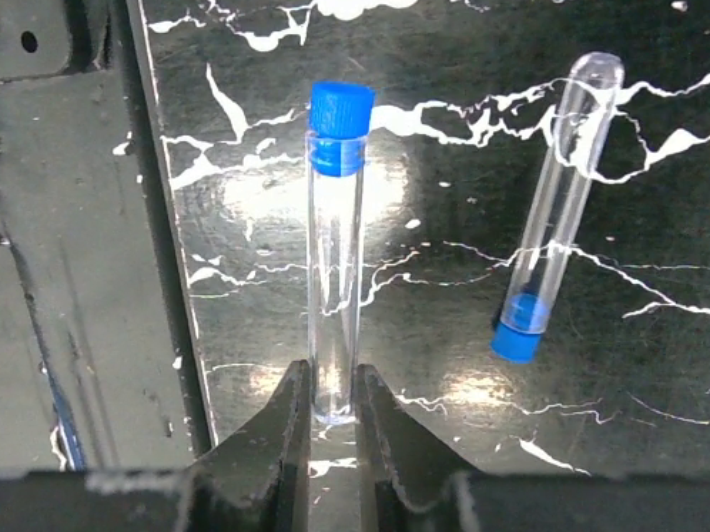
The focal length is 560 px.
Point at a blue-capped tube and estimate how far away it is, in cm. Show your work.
Location: (596, 74)
Edges: (511, 360), (602, 53)
Apparent span = √((602 − 511)² + (360 − 53)²) = 320 px
Real span ≈ 8.7 cm
Depth = focal length × real span / apparent span = 560 × 8.7 / 320 = 15.2 cm
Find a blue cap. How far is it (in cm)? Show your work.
Location: (340, 106)
Edges: (333, 174), (344, 83)
Apparent span = √((344 − 333)² + (174 − 83)²) = 92 px
Real span ≈ 1.7 cm
Depth = focal length × real span / apparent span = 560 × 1.7 / 92 = 10.3 cm
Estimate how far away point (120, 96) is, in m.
0.18
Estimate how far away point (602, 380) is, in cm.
17.5
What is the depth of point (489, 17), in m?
0.15
